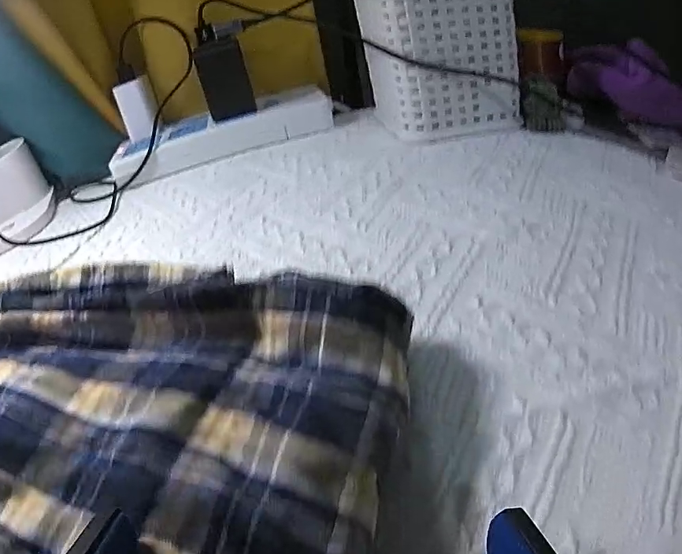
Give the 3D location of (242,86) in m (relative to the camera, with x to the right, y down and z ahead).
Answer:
(-0.075, -0.157, 0.367)

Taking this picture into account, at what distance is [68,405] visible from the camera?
0.134 meters

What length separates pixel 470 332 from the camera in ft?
0.607

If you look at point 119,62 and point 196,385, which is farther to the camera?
point 119,62

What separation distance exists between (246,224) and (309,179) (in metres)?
0.059

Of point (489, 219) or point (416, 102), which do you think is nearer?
point (489, 219)

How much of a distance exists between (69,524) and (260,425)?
6.2 cm

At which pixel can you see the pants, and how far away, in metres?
(158, 411), 0.129 metres

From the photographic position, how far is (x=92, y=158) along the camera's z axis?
397 millimetres

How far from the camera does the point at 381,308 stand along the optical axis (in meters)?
0.155

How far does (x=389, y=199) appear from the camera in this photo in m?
0.276

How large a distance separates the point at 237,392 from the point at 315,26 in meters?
0.348

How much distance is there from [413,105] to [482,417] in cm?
23.4

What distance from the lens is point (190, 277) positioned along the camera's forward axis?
166 mm

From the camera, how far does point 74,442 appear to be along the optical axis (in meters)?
0.124

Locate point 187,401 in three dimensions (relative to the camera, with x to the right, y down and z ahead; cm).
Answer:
(-4.4, 3.5, 13.1)

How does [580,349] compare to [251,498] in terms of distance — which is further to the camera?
[580,349]

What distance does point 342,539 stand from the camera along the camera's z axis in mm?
103
